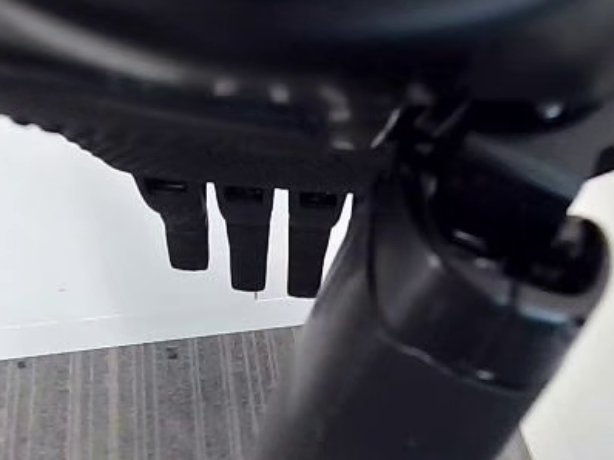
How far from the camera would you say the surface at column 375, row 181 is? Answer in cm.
6.3 centimeters
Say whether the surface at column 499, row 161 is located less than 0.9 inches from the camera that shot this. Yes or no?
no
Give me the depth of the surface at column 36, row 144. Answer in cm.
40.8 centimeters
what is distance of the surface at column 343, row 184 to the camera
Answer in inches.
3.0 inches
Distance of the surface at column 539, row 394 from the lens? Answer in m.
0.058 meters
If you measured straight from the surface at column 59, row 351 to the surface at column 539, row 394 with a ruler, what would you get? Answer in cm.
78.5 centimeters
